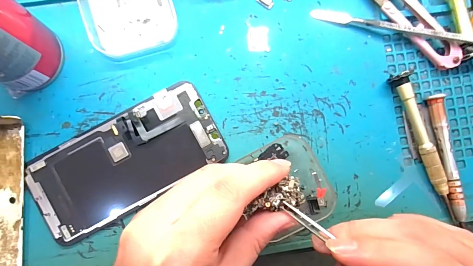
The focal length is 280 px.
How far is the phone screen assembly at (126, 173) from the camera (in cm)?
20.5
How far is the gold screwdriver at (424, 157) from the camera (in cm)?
20.7
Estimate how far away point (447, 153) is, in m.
0.20
